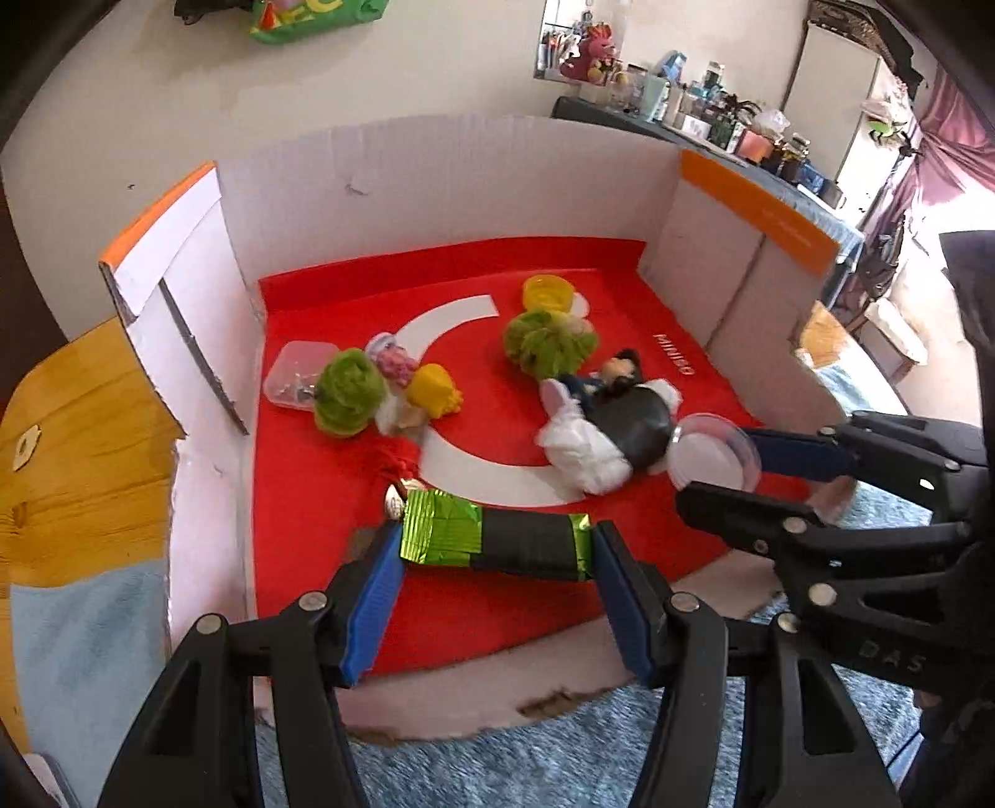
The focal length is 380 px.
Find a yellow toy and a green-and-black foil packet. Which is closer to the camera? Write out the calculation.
Yellow toy: pixel (433, 391), depth ≈ 15.6 cm
Green-and-black foil packet: pixel (447, 531), depth ≈ 11.4 cm
Depths: 11.4 < 15.6
Closer to the camera: green-and-black foil packet
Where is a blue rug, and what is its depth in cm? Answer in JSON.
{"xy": [589, 750], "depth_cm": 9.8}
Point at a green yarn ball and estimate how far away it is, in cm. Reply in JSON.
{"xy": [350, 388], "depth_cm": 13.8}
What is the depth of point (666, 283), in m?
0.238
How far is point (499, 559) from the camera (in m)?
0.110
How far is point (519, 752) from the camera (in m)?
0.097
